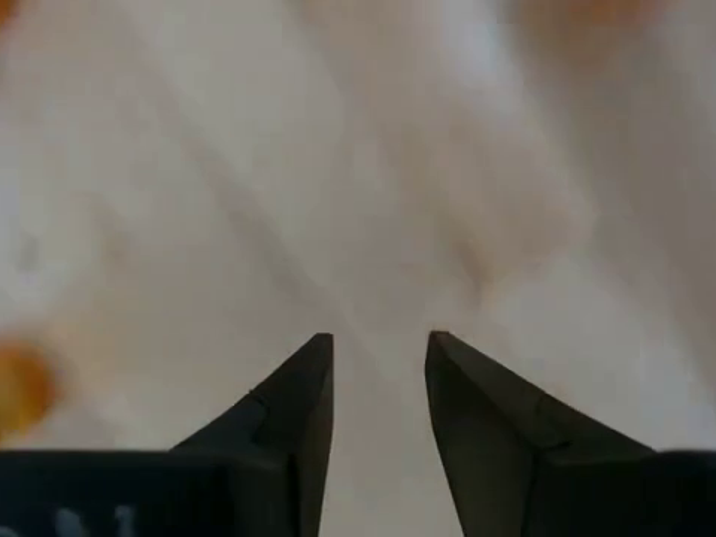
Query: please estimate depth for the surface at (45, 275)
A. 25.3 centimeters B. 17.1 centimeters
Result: B
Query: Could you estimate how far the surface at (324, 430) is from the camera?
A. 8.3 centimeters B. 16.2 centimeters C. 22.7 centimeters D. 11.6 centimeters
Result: A
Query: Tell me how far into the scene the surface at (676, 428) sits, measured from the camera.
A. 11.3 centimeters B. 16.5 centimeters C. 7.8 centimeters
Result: B
